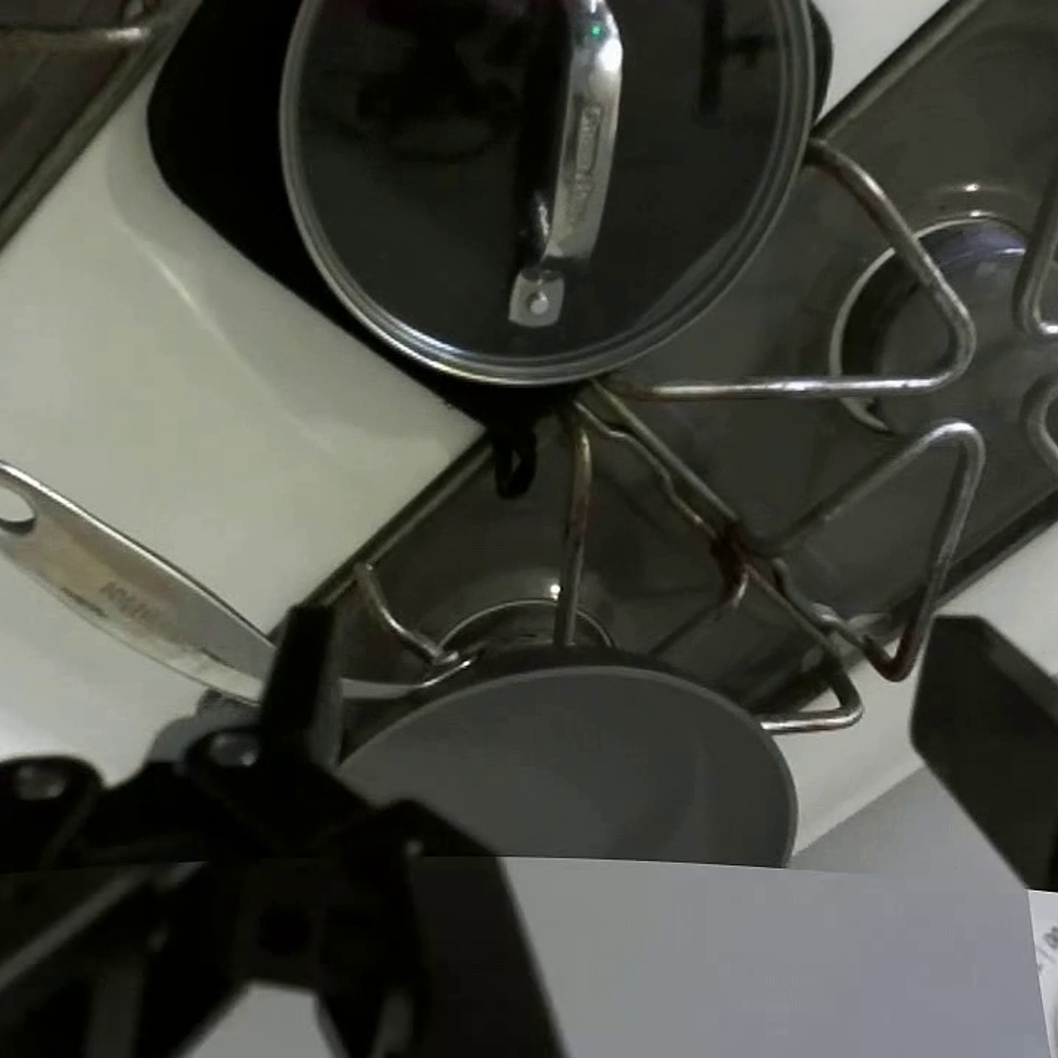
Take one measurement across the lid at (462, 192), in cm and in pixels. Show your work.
True size ≈ 16.9 cm
Edge pixels: (288, 192), (785, 192)
Size in pixels = 785 - 288 = 497 px
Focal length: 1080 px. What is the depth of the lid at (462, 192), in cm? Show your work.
Distance = focal length * true size / size in pixels = 1080 * 16.9 / 497 = 36.7 cm
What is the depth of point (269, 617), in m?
0.439
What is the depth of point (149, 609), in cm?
41.9
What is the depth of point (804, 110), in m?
0.353
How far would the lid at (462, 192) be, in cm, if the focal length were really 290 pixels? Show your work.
Distance = focal length * true size / size in pixels = 290 * 16.9 / 497 = 9.9 cm
